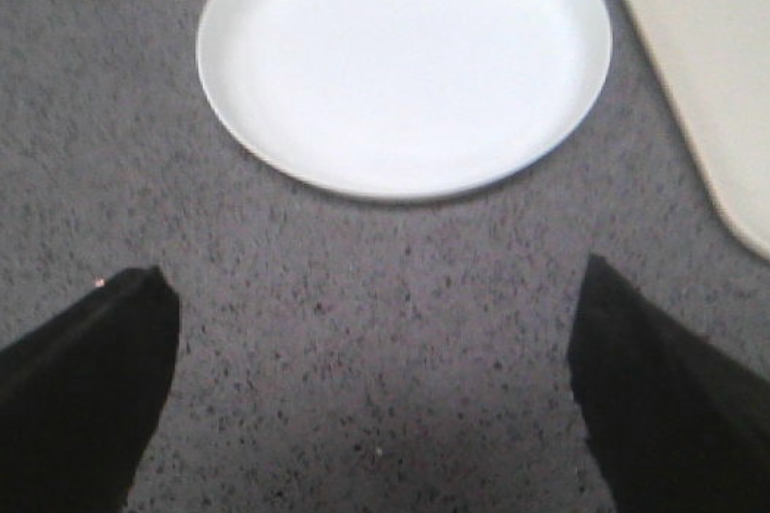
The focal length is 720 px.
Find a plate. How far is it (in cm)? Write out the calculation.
Location: (406, 47)
Endpoints: (197, 49), (610, 49)
Size in the image = 610 - 197 = 413 px
Actual size ~ 18.2 cm
Depth = focal length * actual size / size in the image = 720 * 18.2 / 413 = 31.7 cm
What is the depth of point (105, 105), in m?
0.333
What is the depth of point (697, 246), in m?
0.276
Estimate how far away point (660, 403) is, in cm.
8.8
